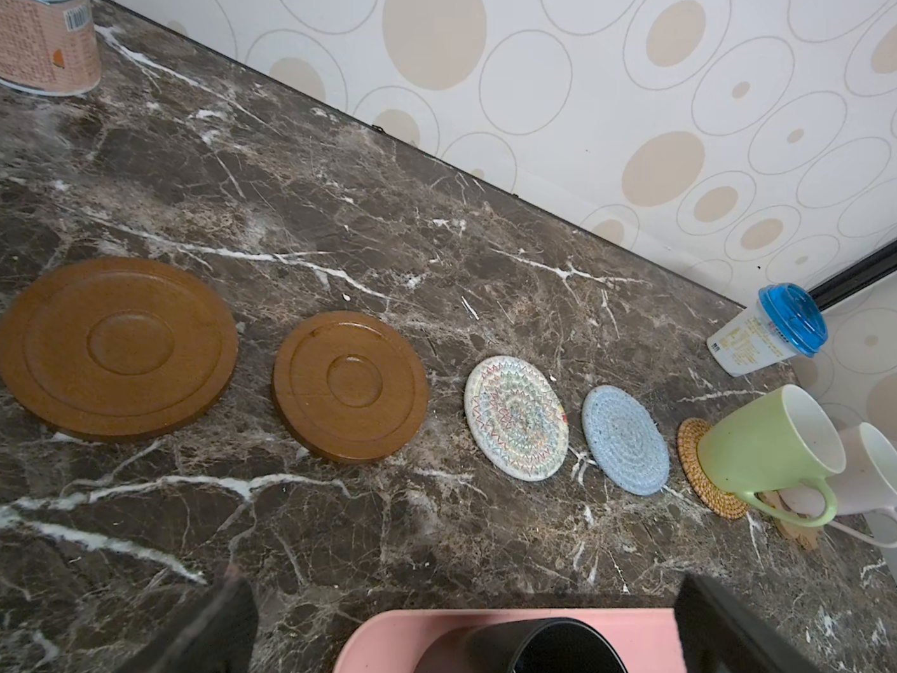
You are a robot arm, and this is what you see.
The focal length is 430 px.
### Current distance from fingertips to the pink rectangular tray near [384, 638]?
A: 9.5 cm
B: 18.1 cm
B

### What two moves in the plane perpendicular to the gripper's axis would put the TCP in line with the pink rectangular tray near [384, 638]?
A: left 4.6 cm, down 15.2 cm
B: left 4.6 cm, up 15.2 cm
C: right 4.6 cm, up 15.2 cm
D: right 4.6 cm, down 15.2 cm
A

